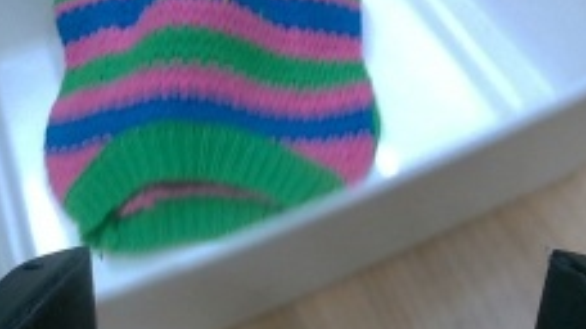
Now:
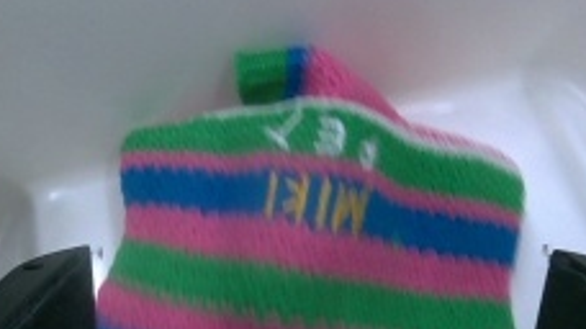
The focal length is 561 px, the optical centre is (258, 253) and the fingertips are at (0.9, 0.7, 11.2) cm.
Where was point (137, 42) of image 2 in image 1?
out of view
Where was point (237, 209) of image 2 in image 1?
[142, 8]
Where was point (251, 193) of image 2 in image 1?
out of view
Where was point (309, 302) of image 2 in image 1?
[201, 45]
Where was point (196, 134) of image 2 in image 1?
out of view
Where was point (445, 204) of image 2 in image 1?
out of view
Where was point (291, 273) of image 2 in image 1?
[184, 27]
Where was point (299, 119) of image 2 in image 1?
out of view
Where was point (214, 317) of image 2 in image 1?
[136, 76]
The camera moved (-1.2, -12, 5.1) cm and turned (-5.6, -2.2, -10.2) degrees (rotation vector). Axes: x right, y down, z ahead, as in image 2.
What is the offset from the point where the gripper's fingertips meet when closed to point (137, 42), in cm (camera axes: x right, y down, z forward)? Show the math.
In image 1: out of view, so can't triangulate
Depth ~ 17.8 cm
Right of the camera = (x - centre x) * depth / focal length = (137 - 258) * 17.8 / 561 = -3.8 cm
Down from the camera = (y - centre y) * depth / focal length = (42 - 253) * 17.8 / 561 = -6.7 cm
From the fingertips = (right, down, depth) - fingertips = (-3.8, -6.7, 17.8) - (0.9, 0.7, 11.2) = (-4.7, -7.4, 6.6) cm
Would closing now pinch that exact spot? no
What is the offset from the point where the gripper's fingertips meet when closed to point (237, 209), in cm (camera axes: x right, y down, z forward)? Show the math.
In image 1: (142, 8)
Lens distortion: small
With the camera's turn undone = (142, 8) rotated by (5.6, 2.2, 10.2) degrees = (211, -74)
Disparity in y = -74 - 209 = -283 px
Pixels from centre = -74 - 253 = -327 px
Depth = (focal length * move down - pixels from centre * move ahead) / disparity = (561 * (-12) - (-327) * 5.1) / (-283) = (-6732 - (-1667.7)) / (-283) = -5064.3 / (-283) = 17.9 cm
Right of the camera = (x - centre x) * depth / focal length = (237 - 258) * 17.9 / 561 = -0.7 cm
Down from the camera = (y - centre y) * depth / focal length = (209 - 253) * 17.9 / 561 = -1.4 cm
From the fingertips = (right, down, depth) - fingertips = (-0.7, -1.4, 17.9) - (0.9, 0.7, 11.2) = (-1.6, -2.1, 6.7) cm
Would closing now pinch that exact spot? no
